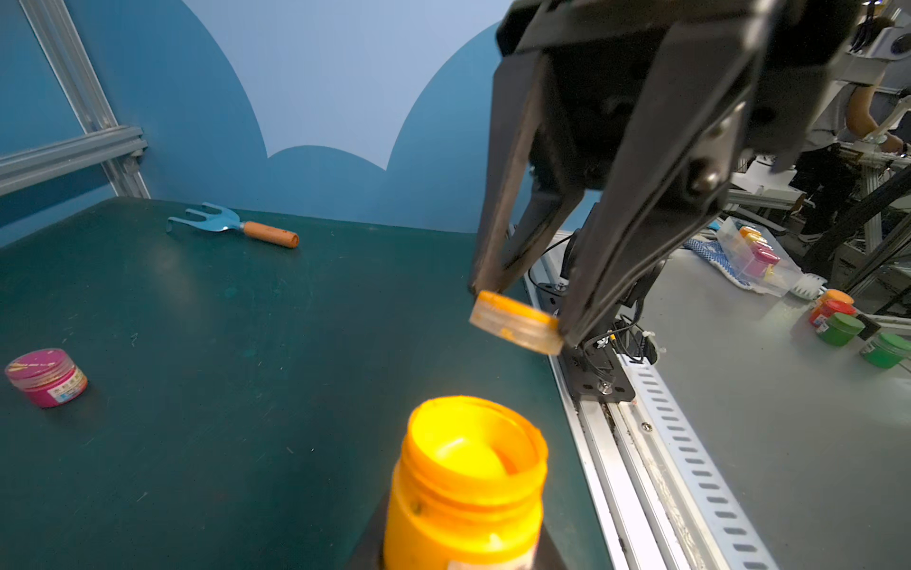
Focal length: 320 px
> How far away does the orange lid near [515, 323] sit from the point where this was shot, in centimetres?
It's about 10.8 cm away.
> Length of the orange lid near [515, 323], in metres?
0.032 m.
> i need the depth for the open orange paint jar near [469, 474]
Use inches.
The depth is 2.5 in.
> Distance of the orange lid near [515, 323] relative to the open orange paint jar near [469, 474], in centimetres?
The distance is about 5.6 cm.
